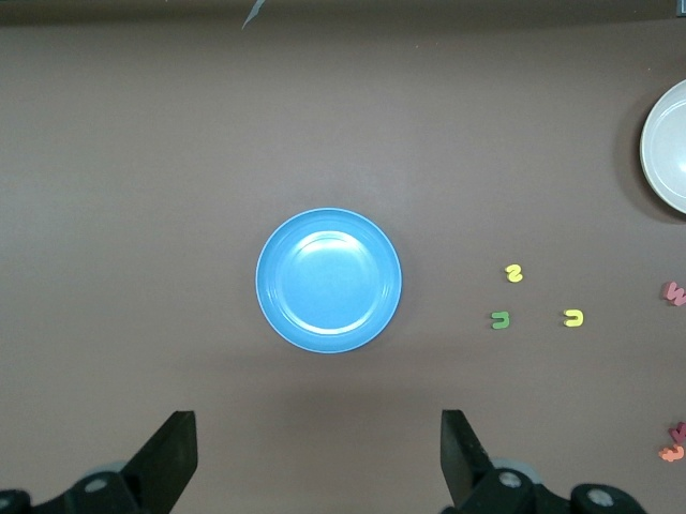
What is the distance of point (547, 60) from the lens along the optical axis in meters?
0.580

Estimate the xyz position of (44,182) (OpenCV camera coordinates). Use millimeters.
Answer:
(-433, -114, 590)

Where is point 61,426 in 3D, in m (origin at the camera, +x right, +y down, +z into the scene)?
(-0.412, 0.239, 0.595)

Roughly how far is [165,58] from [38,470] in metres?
0.621

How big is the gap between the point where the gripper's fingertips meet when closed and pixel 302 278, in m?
0.421

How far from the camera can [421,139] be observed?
22.97 inches

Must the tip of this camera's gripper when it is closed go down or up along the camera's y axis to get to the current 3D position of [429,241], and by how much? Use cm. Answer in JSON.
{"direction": "up", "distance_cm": 9.1}

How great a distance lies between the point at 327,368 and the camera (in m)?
0.589

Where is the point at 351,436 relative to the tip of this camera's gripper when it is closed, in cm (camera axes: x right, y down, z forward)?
(1.7, 18.7, 42.6)

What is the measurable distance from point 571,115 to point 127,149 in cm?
63.2

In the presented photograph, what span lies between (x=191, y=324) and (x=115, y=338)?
0.370 ft

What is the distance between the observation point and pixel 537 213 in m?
0.583

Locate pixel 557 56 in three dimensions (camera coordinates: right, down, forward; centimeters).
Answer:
(29.8, -29.0, 57.9)

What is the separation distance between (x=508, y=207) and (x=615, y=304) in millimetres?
206

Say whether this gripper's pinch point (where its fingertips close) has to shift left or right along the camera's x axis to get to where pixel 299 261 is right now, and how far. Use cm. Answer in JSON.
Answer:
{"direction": "left", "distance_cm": 5.5}

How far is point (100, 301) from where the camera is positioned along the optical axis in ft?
1.941

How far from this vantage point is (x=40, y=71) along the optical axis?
58.8cm

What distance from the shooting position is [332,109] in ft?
1.916

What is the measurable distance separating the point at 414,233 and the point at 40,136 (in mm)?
552

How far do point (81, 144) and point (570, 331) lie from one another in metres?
0.746

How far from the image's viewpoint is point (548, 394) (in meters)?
0.587

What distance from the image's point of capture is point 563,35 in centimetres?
57.9
